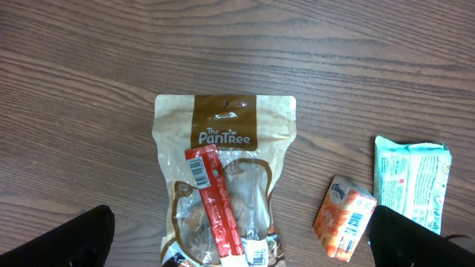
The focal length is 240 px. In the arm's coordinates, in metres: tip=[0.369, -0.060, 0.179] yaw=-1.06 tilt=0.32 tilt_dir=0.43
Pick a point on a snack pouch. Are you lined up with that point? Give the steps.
Snack pouch: at (411, 165)
Where the gripper would land: (233, 145)
Gap right in the image ≈ 0.194 m
Gap up in the image ≈ -0.023 m
Image right, in the arm's axes = (cos(yaw), sin(yaw)) = (cos(-1.06), sin(-1.06)) = (0.489, -0.872)
Image up, in the arm's axes = (-sin(yaw), cos(yaw)) = (0.872, 0.489)
Move = gap right × image right + gap up × image up = 0.194 × (0.489, -0.872) + (-0.023) × (0.872, 0.489) = (0.075, -0.180) m
New position = tip + move = (0.369, -0.060) + (0.075, -0.180) = (0.444, -0.240) m
Length of the move = √(0.075² + (-0.180)²) = 0.195 m
Lined up (within 0.02 m)? 0.195 ≥ 0.02, so no
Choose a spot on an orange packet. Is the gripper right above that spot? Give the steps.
Orange packet: at (349, 205)
Where the gripper would land: (233, 145)
Gap right in the image ≈ 0.116 m
Gap up in the image ≈ -0.057 m
Image right, in the arm's axes = (cos(yaw), sin(yaw)) = (cos(-1.06), sin(-1.06)) = (0.489, -0.872)
Image up, in the arm's axes = (-sin(yaw), cos(yaw)) = (0.872, 0.489)
Move = gap right × image right + gap up × image up = 0.116 × (0.489, -0.872) + (-0.057) × (0.872, 0.489) = (0.007, -0.129) m
New position = tip + move = (0.369, -0.060) + (0.007, -0.129) = (0.376, -0.189) m
Length of the move = √(0.007² + (-0.129)²) = 0.129 m
Lined up (within 0.02 m)? 0.129 ≥ 0.02, so no
